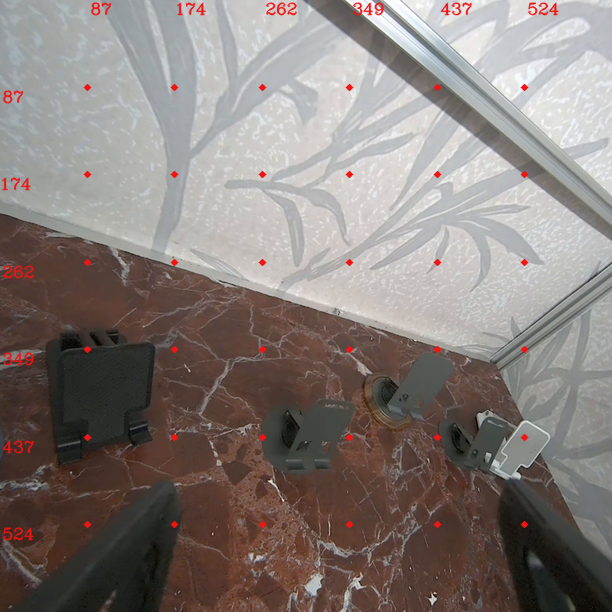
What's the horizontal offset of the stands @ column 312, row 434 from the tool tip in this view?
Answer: My estimate is 2.7 cm left.
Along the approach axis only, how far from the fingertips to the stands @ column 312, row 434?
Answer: Around 21.7 cm forward.
